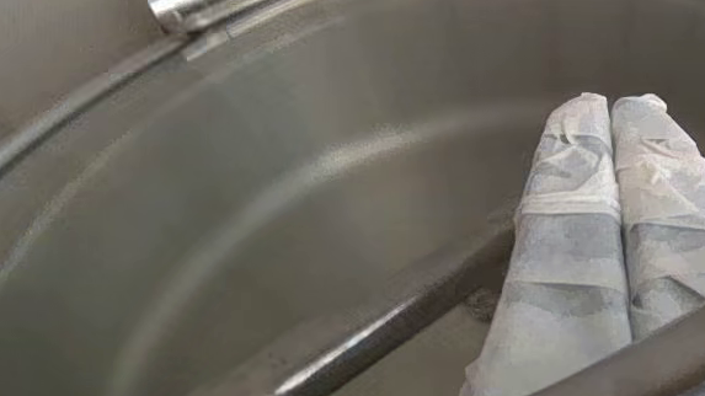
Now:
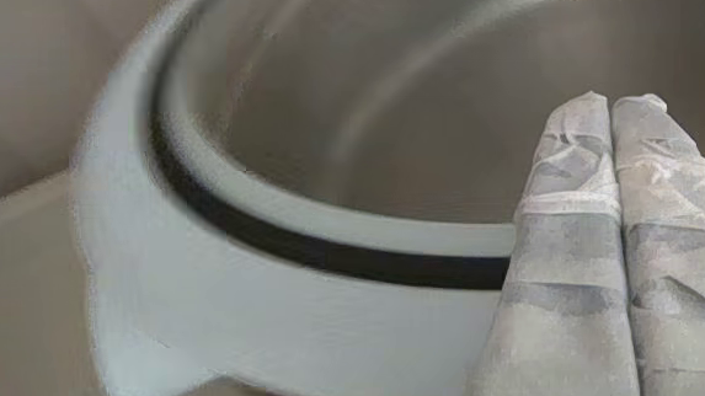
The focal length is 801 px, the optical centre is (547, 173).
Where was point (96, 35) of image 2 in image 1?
out of view
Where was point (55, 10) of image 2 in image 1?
out of view
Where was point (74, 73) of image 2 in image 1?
out of view
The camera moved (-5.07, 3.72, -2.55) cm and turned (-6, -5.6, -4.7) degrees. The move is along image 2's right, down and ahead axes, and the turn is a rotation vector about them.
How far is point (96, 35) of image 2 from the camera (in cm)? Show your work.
Match in image 1: out of view, so can't triangulate
Estimated depth ≈ 42.6 cm
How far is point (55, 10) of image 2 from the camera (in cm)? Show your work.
Match in image 1: out of view, so can't triangulate
Estimated depth ≈ 40.9 cm
